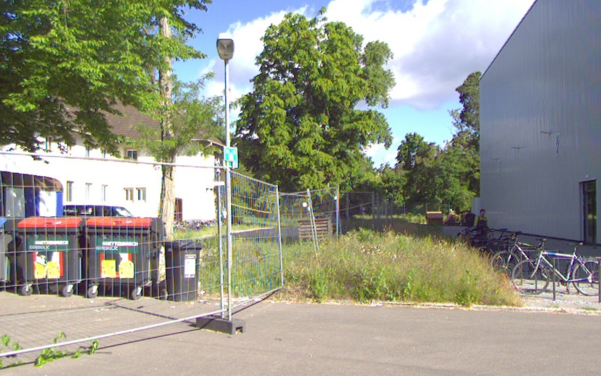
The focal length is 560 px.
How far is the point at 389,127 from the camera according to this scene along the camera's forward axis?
224ft

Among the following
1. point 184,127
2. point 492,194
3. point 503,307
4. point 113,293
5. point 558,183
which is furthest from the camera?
point 492,194

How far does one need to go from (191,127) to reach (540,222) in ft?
79.9

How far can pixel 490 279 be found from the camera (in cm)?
1038

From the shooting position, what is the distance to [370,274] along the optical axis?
10.4 metres

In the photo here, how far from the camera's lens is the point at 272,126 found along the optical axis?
4737cm

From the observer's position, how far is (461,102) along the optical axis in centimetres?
7497

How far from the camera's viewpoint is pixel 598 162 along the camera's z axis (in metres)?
26.4

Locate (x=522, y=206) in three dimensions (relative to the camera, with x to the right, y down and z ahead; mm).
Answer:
(14962, 1225, 39983)

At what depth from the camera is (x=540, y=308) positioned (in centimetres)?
926

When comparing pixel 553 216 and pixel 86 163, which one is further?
pixel 86 163

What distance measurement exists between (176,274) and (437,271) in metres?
4.70

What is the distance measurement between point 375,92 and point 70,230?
54.9m

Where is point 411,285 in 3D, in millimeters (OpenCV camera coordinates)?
(1928, 1666, 10155)

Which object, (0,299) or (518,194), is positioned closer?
(0,299)

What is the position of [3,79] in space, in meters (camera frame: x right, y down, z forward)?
(-7.90, -2.77, 14.31)

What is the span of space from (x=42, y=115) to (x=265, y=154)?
1323 inches

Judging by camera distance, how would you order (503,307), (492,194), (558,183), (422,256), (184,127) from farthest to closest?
(492,194) > (558,183) > (184,127) > (422,256) > (503,307)

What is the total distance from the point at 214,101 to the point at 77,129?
19.0 ft

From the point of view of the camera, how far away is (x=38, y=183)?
64.2 feet

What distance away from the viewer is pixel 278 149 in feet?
151

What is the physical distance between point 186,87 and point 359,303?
515 inches

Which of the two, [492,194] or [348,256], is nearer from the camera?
[348,256]
